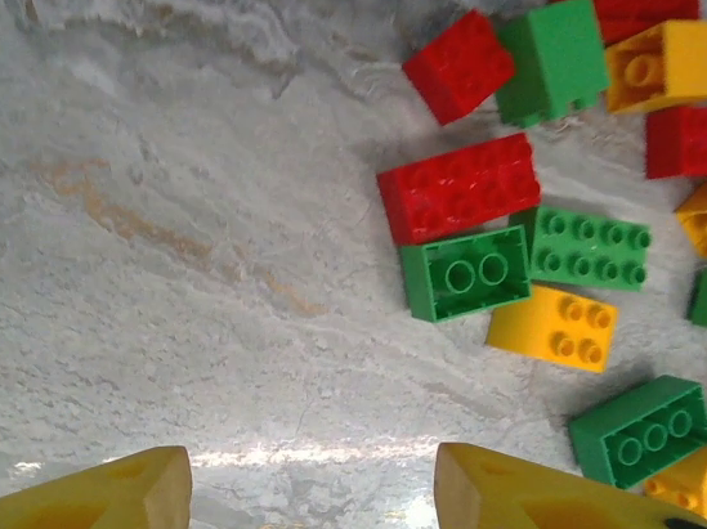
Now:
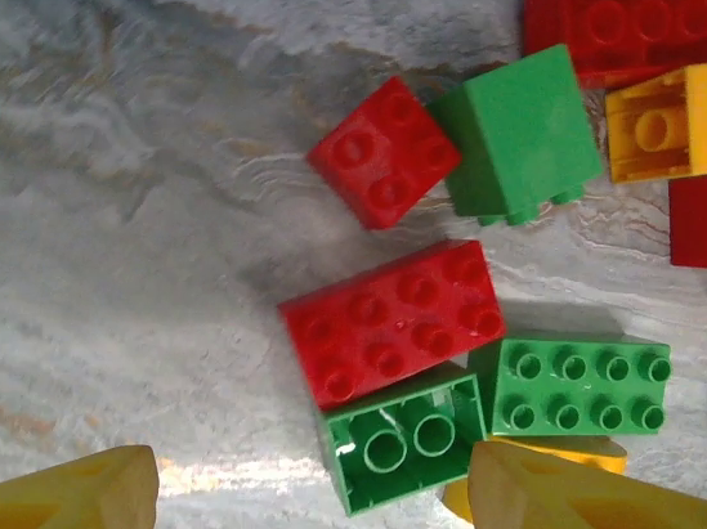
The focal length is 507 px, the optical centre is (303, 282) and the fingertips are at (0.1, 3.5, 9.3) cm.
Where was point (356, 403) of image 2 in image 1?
[440, 238]
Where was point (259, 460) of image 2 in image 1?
[357, 294]
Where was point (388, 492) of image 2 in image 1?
[461, 307]
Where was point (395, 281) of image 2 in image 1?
[470, 154]
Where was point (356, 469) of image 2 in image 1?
[440, 287]
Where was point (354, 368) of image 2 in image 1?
[441, 213]
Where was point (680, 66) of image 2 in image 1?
[661, 22]
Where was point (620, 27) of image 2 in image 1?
out of view
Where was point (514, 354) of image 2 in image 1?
[547, 217]
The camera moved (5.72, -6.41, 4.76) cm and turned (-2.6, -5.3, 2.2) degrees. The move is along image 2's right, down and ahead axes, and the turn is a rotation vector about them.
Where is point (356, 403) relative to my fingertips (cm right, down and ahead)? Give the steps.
Same point in image 1: (440, 238)
Lens distortion: small
With the camera's turn undone = (440, 238) rotated by (2.6, 5.3, -2.2) degrees = (490, 207)
Shift in y = 207 - 403 = -196 px
Pixels from centre = 207 - 282 = -75 px
Depth = (focal length * move down - pixels from centre * move ahead) / shift = (507 * (-6.41) - (-75) * 4.76) / (-196) = (-3249.87 - (-357)) / (-196) = -2892.87 / (-196) = 14.8 cm
Right of the camera = (x - centre x) * depth / focal length = (356 - 303) * 14.8 / 507 = 1.5 cm
Down from the camera = (y - centre y) * depth / focal length = (403 - 282) * 14.8 / 507 = 3.5 cm
Offset = (right, down, depth) - fingertips = (1.5, 3.5, 14.8) - (0.1, 3.5, 9.3) = (1.4, 0.0, 5.5) cm
Between the fingers? no
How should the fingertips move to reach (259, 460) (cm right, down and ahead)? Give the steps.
Same point in image 1: (357, 294)
Lens distortion: small
With the camera's turn undone = (357, 294) rotated by (2.6, 5.3, -2.2) degrees = (405, 268)
Shift in y = 268 - 460 = -192 px
Pixels from centre = 268 - 282 = -14 px
Depth = (focal length * move down - pixels from centre * move ahead) / shift = (507 * (-6.41) - (-14) * 4.76) / (-192) = (-3249.87 - (-66.64)) / (-192) = -3183.23 / (-192) = 16.6 cm
Right of the camera = (x - centre x) * depth / focal length = (259 - 303) * 16.6 / 507 = -1.4 cm
Down from the camera = (y - centre y) * depth / focal length = (460 - 282) * 16.6 / 507 = 5.8 cm
Offset = (right, down, depth) - fingertips = (-1.4, 5.8, 16.6) - (0.1, 3.5, 9.3) = (-1.5, 2.3, 7.3) cm
Between the fingers? no
